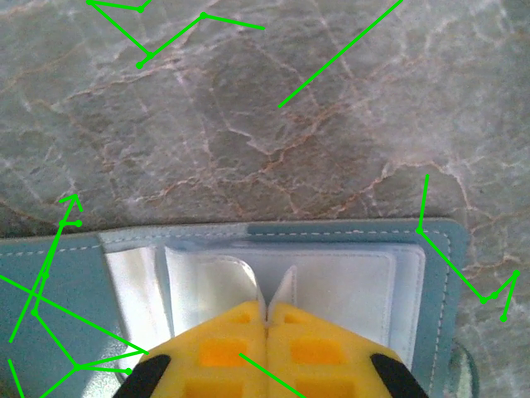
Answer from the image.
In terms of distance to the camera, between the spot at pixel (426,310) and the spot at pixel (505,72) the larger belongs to the spot at pixel (426,310).
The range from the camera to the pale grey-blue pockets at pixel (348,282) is 94mm.
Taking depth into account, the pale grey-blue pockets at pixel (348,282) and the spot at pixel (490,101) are 58mm apart.
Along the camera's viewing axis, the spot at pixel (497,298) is 95mm out.
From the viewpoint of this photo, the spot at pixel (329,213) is 89mm away.
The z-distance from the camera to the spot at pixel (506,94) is 75mm.
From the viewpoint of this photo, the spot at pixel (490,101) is 75mm away.
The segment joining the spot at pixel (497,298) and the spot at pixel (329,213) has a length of 58mm.
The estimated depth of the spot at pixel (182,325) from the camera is 101mm.
